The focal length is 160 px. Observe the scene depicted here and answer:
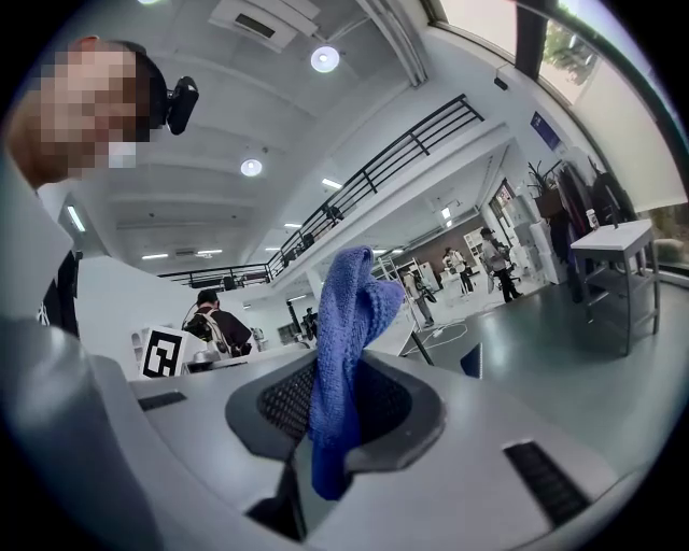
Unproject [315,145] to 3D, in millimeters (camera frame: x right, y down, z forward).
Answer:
(-764, -3621, 3978)

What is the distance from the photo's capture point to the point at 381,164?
10.065 ft

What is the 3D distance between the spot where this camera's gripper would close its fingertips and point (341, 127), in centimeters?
503.5

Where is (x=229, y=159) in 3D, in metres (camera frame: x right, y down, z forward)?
(-3.568, -3.529, 3.926)

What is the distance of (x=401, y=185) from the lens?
264.4 cm

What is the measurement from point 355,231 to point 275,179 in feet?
13.441

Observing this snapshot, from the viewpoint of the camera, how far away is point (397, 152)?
110.36 inches

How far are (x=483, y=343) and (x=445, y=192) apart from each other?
353.3 cm

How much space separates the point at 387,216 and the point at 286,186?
12.524 feet

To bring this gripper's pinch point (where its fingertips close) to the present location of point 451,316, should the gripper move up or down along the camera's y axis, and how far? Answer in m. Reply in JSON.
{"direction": "down", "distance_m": 1.090}

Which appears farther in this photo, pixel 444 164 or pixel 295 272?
pixel 295 272

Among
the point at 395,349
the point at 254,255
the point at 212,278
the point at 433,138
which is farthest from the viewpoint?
the point at 254,255

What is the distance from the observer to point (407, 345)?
8.513 feet

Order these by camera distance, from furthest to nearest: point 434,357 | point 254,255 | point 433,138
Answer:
point 254,255, point 433,138, point 434,357

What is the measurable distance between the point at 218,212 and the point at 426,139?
290.83 inches

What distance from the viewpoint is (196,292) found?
10.067ft

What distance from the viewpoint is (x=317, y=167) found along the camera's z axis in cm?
425.7

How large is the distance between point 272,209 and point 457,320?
6742 mm

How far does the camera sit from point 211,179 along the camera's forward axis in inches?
163.87

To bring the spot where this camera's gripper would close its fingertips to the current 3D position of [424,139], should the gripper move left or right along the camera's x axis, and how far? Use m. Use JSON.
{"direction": "right", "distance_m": 1.597}

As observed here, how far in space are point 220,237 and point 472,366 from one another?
918.3 centimetres

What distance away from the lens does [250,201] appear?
231.19 inches

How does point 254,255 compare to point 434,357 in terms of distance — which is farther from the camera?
point 254,255

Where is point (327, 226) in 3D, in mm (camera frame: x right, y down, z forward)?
(-400, -1216, 4329)

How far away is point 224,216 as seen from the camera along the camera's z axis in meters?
5.844

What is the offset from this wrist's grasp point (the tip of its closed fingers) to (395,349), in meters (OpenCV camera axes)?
(0.386, 0.506, 0.955)

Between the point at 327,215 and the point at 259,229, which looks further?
the point at 259,229
